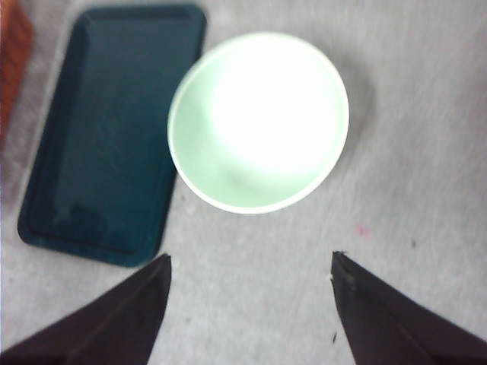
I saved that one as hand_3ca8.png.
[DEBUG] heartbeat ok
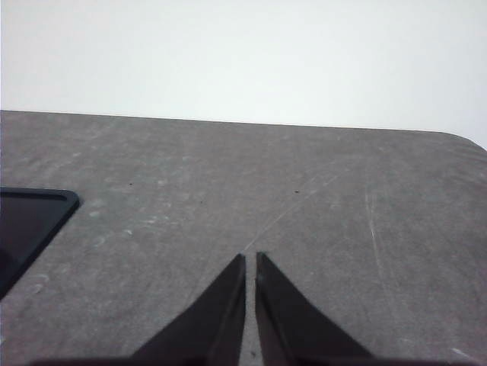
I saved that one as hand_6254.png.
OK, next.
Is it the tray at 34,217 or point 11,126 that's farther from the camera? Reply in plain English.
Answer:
That's point 11,126.
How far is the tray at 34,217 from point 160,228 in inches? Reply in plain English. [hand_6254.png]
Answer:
Somewhere around 5 inches.
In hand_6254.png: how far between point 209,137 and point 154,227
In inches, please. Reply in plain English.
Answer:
About 11 inches, straight-line.
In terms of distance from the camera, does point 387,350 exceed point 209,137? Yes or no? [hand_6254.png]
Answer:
No
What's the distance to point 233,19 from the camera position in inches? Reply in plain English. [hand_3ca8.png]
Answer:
About 13 inches from the camera.
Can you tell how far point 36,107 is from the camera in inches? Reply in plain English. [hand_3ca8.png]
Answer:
I'd estimate 15 inches.
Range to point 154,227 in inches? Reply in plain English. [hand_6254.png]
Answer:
Approximately 15 inches.
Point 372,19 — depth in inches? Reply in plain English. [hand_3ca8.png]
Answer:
I'd say 12 inches.
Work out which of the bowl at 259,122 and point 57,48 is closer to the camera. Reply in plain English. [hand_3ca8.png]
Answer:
The bowl at 259,122 is nearer the lens.
